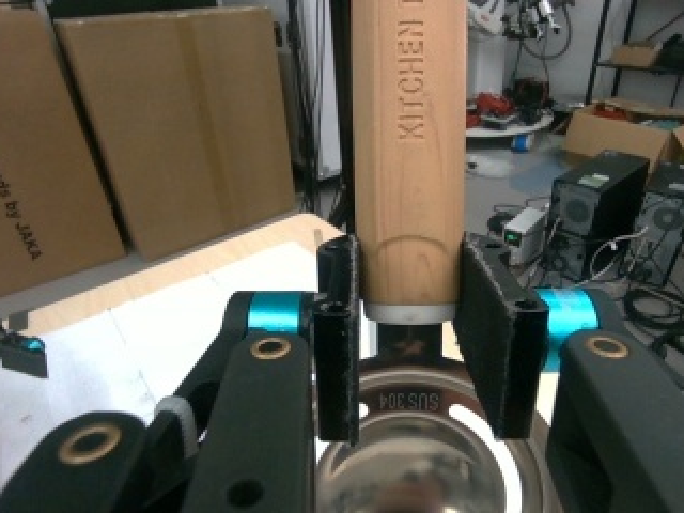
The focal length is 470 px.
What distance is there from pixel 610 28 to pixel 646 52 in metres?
0.419

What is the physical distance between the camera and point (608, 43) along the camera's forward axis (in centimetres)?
275.3

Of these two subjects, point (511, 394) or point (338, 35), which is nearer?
point (511, 394)

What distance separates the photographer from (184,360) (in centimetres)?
49.7

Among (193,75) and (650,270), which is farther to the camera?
(193,75)

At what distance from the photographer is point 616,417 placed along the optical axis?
0.051 m

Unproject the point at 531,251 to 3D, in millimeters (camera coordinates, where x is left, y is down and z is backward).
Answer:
(-694, -19, -1676)

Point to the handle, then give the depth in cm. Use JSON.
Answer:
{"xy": [409, 140], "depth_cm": 9.6}

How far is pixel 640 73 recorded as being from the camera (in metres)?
2.663

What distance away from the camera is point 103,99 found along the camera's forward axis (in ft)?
5.386

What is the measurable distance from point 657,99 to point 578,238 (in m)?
1.742

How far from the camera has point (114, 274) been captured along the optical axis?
1.890 meters

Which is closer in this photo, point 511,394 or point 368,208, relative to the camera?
point 511,394

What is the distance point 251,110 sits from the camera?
197.5cm

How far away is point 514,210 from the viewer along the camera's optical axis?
2131 millimetres

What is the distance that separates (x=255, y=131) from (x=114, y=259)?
2.629ft

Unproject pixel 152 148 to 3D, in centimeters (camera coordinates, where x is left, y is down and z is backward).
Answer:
(72.0, -41.2, -179.8)

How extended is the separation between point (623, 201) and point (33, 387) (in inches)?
66.32
